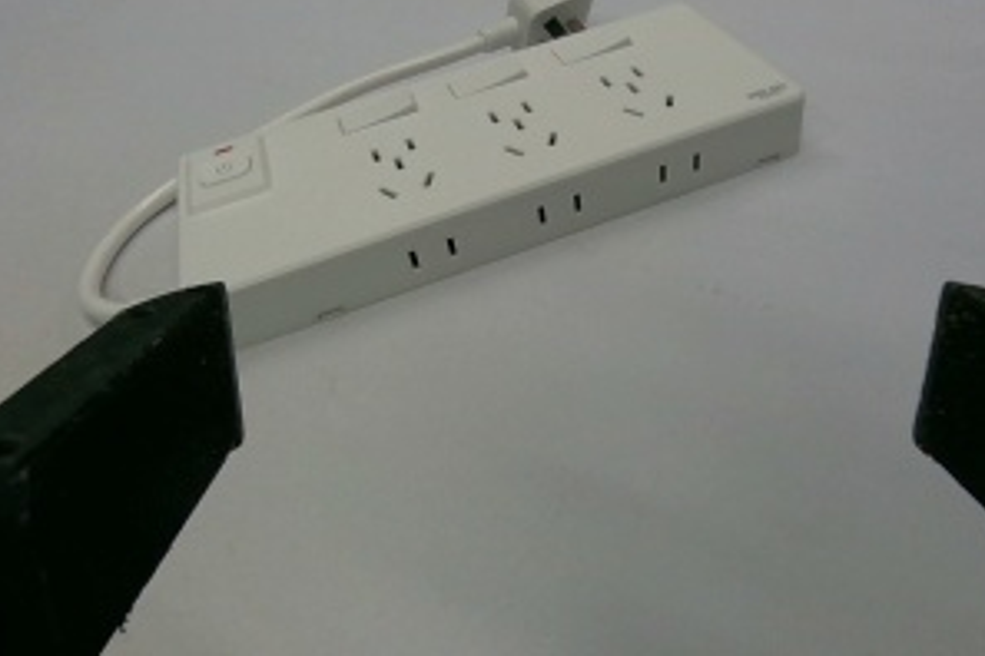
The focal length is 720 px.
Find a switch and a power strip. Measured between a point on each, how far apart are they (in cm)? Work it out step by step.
Switch: at (220, 167), depth ≈ 25.7 cm
Power strip: at (505, 160), depth ≈ 23.8 cm
Gap in the image plane ≈ 10.2 cm
Depth gap = 25.7 − 23.8 = 1.9 cm
Total distance = √(gap in the image plane² + depth gap²) = √(10.2² + 1.9²) = 10.4 cm
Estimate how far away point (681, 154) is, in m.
0.24
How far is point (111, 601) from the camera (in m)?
0.07
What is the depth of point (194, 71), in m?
0.38
